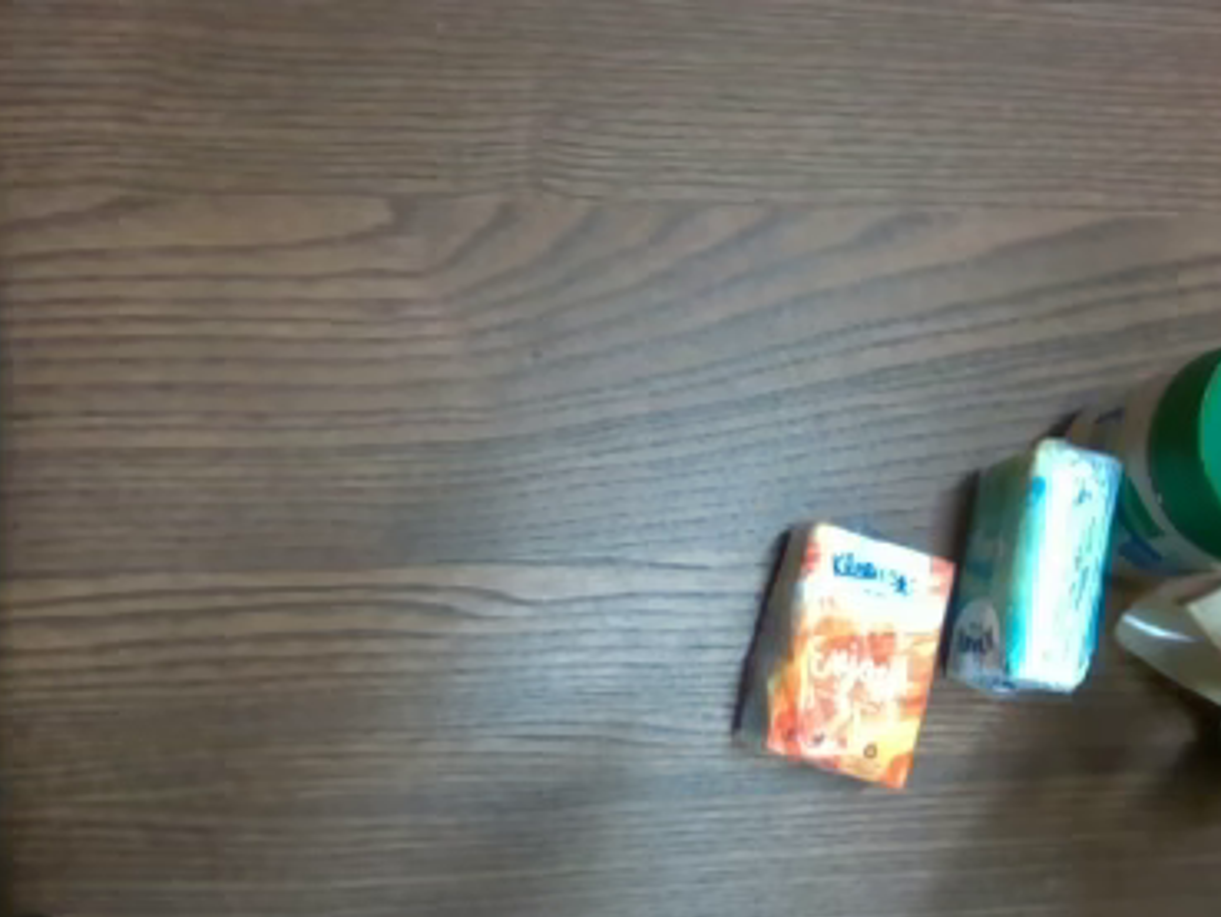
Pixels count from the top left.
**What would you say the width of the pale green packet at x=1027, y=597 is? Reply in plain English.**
To grasp the pale green packet at x=1027, y=597, the gripper must open about 4.7 centimeters.

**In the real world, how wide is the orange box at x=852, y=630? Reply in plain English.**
To fit around the orange box at x=852, y=630, the fingers should spread 5.5 centimeters.

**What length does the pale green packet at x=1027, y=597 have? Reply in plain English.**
Measured along its longest side, the pale green packet at x=1027, y=597 is about 7.6 centimeters.

